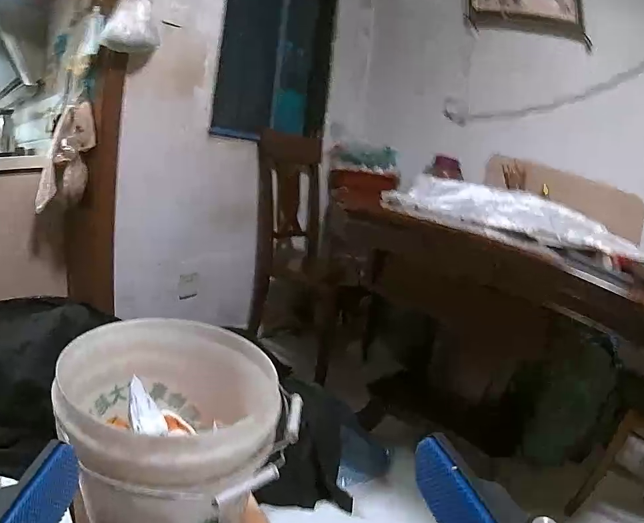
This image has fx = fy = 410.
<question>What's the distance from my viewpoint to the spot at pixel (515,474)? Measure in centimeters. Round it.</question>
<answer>113 cm</answer>
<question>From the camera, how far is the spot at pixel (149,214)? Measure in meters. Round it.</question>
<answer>1.25 m</answer>
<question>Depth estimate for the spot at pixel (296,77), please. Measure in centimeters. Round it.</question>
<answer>197 cm</answer>
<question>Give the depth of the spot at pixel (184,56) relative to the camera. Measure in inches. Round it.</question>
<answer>47 in</answer>
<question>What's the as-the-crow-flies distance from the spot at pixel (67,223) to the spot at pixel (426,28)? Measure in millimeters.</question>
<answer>1893 mm</answer>
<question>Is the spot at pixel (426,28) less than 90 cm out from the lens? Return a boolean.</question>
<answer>false</answer>
